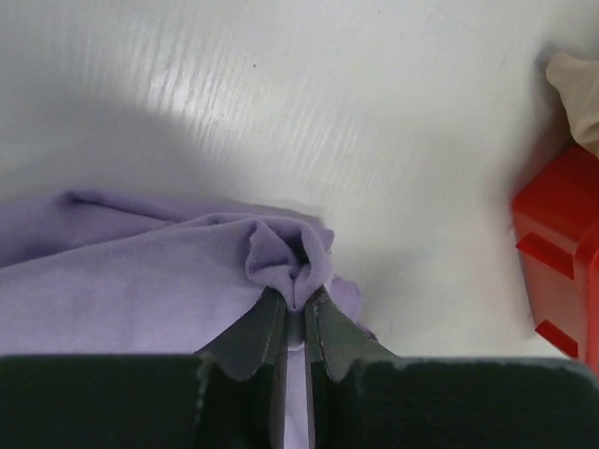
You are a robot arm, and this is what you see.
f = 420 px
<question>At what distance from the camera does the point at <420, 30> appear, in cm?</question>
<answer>20.8 centimetres</answer>
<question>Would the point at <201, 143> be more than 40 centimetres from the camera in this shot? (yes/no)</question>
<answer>No</answer>
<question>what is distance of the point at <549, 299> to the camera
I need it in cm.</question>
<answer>37.7 centimetres</answer>
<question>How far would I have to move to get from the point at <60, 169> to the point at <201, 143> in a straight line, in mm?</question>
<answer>55 millimetres</answer>
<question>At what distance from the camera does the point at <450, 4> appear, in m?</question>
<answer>0.210 metres</answer>
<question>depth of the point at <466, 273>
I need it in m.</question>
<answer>0.342 metres</answer>
